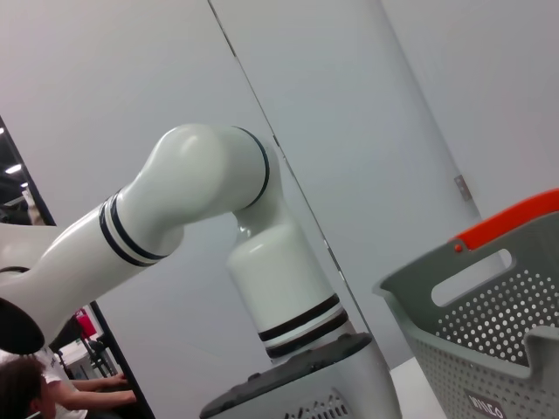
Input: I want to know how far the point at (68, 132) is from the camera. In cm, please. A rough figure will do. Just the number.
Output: 94
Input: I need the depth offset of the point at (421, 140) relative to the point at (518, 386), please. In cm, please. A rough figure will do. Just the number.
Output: 58
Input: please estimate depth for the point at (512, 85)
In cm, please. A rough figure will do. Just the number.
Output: 73
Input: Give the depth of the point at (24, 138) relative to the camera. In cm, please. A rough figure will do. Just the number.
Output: 95
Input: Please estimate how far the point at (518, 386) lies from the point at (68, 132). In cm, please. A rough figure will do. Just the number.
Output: 84
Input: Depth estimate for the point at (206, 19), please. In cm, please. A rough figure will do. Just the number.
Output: 93
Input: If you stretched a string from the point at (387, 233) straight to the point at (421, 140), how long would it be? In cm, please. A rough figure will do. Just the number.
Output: 17
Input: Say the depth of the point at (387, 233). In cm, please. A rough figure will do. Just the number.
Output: 94
